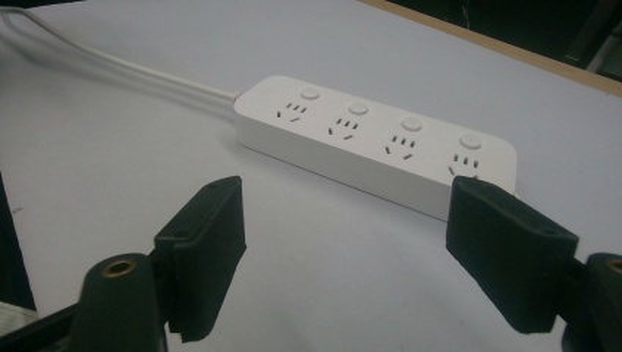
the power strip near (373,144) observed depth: 8 in
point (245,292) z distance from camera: 7 in
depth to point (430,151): 8 in
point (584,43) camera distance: 49 in
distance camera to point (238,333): 6 in
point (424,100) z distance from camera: 12 in
